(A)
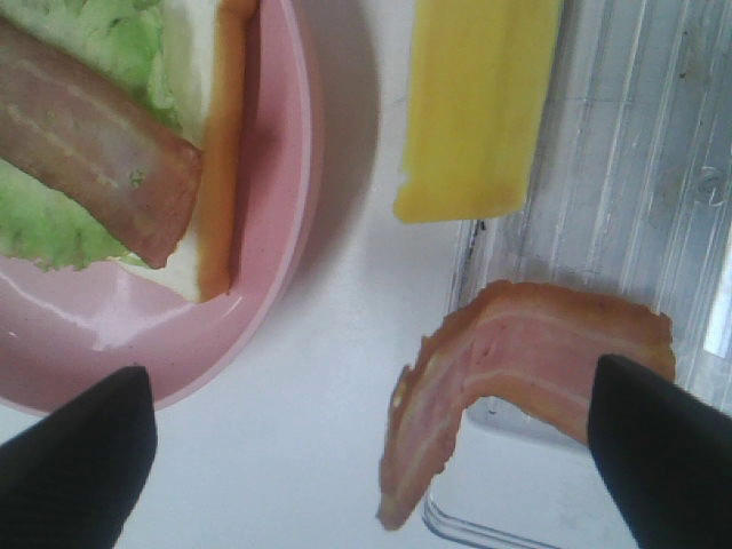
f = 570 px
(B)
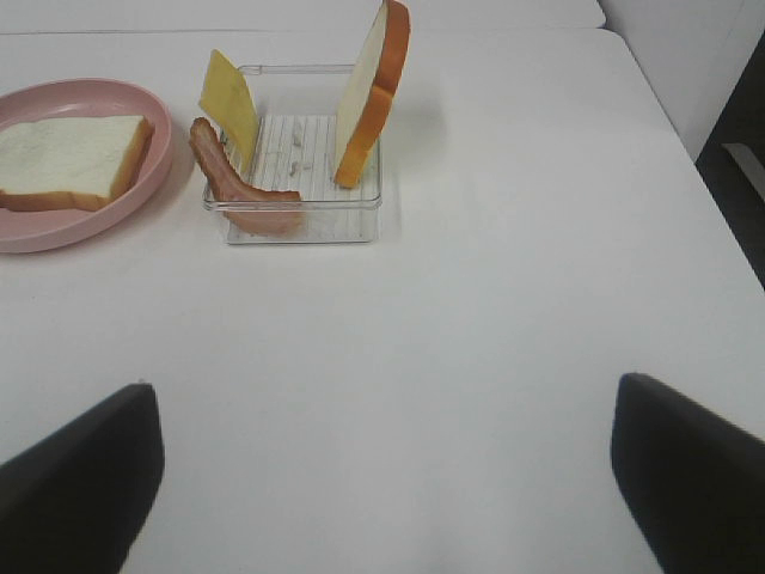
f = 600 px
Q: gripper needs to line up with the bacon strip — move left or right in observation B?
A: left
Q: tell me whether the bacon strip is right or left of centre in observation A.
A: right
